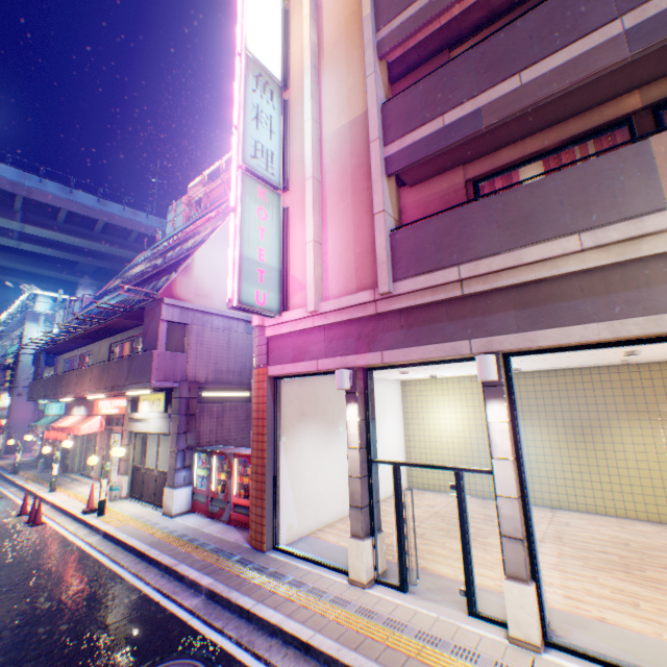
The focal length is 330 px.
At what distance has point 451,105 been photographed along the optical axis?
21.2ft

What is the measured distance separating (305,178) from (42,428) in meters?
22.4

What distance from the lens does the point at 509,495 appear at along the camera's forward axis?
5.15 m

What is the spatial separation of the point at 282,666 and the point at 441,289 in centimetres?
637

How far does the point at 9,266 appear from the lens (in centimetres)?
4844

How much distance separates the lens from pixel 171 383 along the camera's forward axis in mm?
11609

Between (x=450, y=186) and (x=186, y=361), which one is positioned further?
(x=186, y=361)

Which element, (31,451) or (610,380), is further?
(31,451)

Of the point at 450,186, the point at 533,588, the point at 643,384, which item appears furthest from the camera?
the point at 643,384

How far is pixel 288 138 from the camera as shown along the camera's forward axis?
974 cm

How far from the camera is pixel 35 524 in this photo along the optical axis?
435 inches

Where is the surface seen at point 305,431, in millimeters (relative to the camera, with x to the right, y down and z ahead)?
(-807, 2879, 9750)

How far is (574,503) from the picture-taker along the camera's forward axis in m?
10.4

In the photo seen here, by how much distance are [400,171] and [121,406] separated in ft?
49.0

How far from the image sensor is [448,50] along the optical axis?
8.23 meters

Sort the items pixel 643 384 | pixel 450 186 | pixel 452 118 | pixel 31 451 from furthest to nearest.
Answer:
pixel 31 451, pixel 643 384, pixel 450 186, pixel 452 118

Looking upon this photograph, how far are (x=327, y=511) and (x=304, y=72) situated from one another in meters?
12.6

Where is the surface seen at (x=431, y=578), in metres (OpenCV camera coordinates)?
(1.96, 4.89, 6.64)

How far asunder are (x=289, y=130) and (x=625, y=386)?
41.4 ft

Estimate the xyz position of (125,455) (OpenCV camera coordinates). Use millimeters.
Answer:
(-8524, 5020, 13672)

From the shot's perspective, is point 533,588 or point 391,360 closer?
point 533,588

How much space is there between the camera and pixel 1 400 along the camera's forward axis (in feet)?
111

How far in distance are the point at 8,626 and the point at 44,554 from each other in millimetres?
3523
